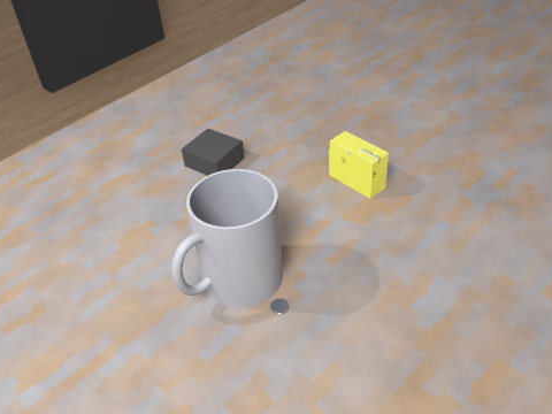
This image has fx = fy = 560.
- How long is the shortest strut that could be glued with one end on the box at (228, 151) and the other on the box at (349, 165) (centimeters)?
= 11.9
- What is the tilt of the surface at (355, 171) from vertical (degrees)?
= 0
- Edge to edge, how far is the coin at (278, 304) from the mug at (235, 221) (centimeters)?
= 0.6
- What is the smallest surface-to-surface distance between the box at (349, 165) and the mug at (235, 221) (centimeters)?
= 14.5
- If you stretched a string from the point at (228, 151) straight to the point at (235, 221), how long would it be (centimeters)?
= 14.8
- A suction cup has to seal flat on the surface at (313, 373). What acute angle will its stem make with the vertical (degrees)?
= 0
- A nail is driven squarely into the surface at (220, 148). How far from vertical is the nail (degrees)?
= 1
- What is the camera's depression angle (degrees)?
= 42
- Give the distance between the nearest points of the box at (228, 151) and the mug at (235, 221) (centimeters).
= 12.4
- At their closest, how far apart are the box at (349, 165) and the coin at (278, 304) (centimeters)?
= 18.3
